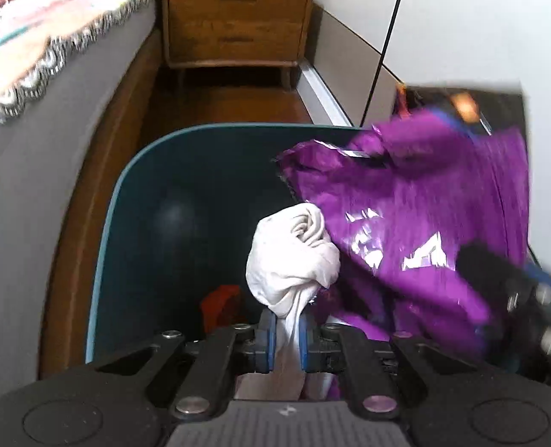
[INFO] camera-to-white wardrobe seen at column 503, row 28 distance: 10 in.
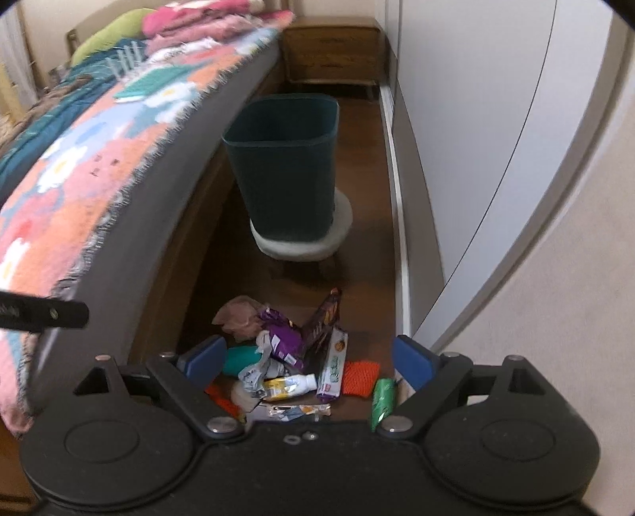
[INFO] camera-to-bin seen at column 284, row 167 distance: 21 in.
